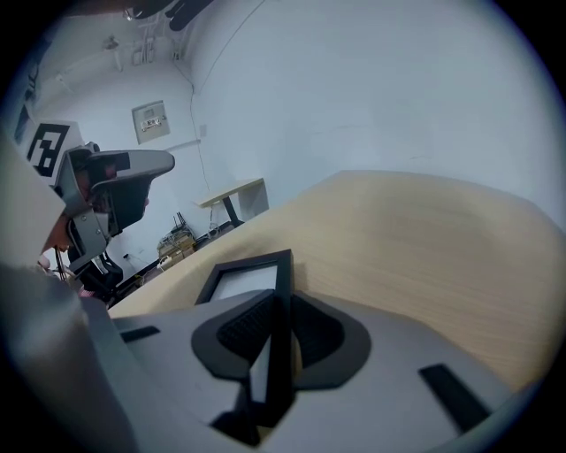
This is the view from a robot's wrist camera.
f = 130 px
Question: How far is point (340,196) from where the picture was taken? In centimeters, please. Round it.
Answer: approx. 36 cm

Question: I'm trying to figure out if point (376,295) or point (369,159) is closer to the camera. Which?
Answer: point (376,295)

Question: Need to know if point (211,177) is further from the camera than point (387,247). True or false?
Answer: true

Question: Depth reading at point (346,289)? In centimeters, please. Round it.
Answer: approx. 14 cm

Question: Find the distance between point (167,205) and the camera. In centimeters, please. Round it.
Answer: approx. 135 cm

